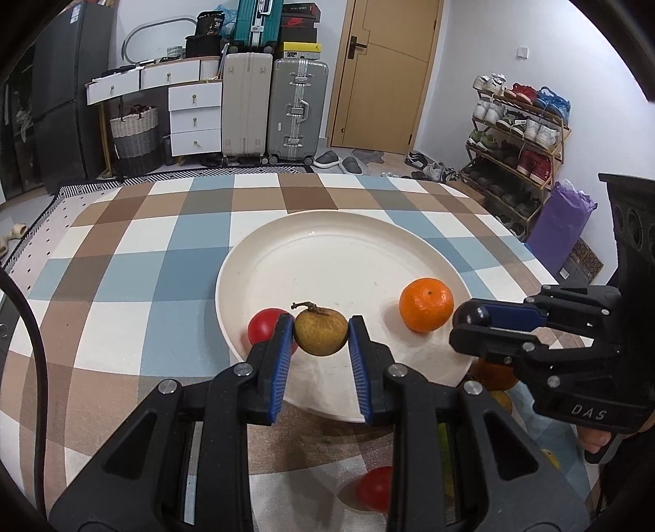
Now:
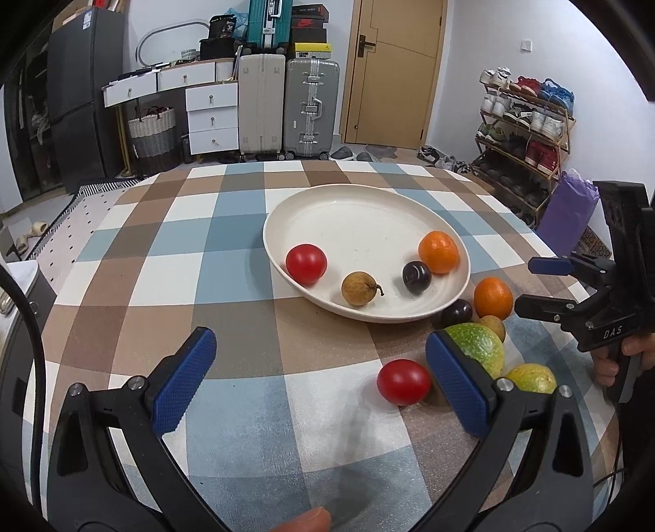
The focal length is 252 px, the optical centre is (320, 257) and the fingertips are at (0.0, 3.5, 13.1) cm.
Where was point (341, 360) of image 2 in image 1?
[313, 458]
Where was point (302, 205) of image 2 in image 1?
[273, 239]
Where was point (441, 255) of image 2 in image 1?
[428, 314]
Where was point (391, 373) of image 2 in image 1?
[374, 482]
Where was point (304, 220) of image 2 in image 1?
[274, 259]
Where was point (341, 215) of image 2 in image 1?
[320, 251]
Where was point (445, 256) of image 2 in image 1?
[432, 314]
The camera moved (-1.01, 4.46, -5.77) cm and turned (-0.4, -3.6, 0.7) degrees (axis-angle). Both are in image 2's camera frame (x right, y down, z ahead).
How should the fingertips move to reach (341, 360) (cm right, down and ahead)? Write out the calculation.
Same point in image 1: (313, 458)
Lens distortion: too large to triangulate
Depth by eye ≈ 17.6 cm
Right of the camera ≈ 1.6 cm
Down from the camera ≈ 7.7 cm
From the fingertips = (right, down, depth) - fingertips = (1.6, 7.7, 17.6) - (0.0, 3.5, 13.1) = (1.6, 4.2, 4.5) cm
Would the fingertips close on that exact spot? no
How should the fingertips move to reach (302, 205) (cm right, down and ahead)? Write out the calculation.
Same point in image 1: (273, 239)
Lens distortion: small
With the camera's turn undone = (273, 239) rotated by (0.4, 3.6, -0.7) degrees = (289, 238)
Disparity in y = 238 - 205 = 33 px
Pixels from centre = 238 - 257 = -19 px
Depth = (focal length * move down - pixels from centre * move ahead) / disparity = (252 * 4.46 - (-19) * (-5.77)) / 33 = (1123.92 - 109.63) / 33 = 1014.29 / 33 = 30.7 cm
Right of the camera = (x - centre x) * depth / focal length = (302 - 320) * 30.7 / 252 = -2.2 cm
Down from the camera = (y - centre y) * depth / focal length = (205 - 257) * 30.7 / 252 = -6.3 cm
From the fingertips = (right, down, depth) - fingertips = (-2.2, -6.3, 30.7) - (0.0, 3.5, 13.1) = (-2.2, -9.8, 17.6) cm
Would the fingertips close on that exact spot? no
